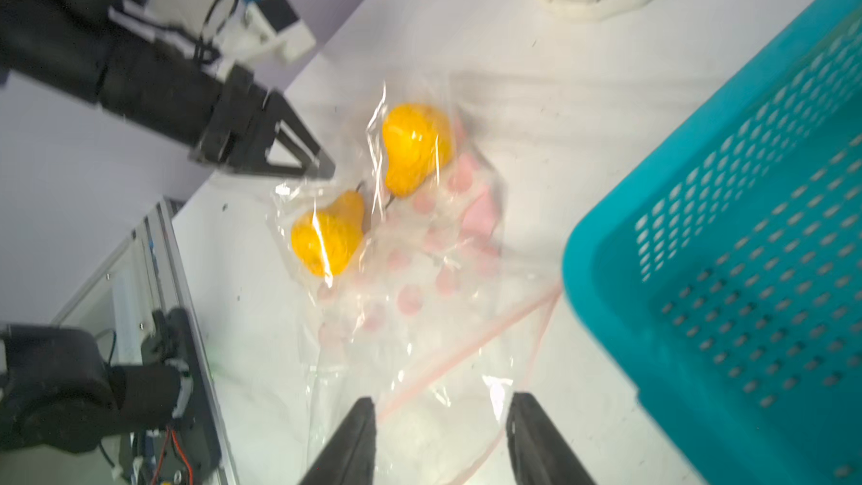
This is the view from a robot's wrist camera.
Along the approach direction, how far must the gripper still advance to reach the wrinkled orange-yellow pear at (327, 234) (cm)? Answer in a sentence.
The wrinkled orange-yellow pear at (327, 234) lies ahead of the gripper tips, along the gripper axis, by 20.5 cm.
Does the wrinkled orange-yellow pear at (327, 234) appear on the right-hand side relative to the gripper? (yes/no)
no
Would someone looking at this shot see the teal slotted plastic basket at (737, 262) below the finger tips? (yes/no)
No.
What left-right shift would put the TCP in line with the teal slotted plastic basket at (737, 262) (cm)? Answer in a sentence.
Lining my fingers up with the teal slotted plastic basket at (737, 262) takes a sideways move of 19.0 cm right.
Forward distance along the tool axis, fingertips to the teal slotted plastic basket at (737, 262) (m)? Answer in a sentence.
In the gripper's forward direction, the gap from the tips to the teal slotted plastic basket at (737, 262) measures 0.117 m.
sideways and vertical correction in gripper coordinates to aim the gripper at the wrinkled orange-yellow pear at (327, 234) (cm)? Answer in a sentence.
The in-plane displacement from the gripper axis to the wrinkled orange-yellow pear at (327, 234) amounts to 10.9 cm left and 5.1 cm down.
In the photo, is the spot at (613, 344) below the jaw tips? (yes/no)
No.
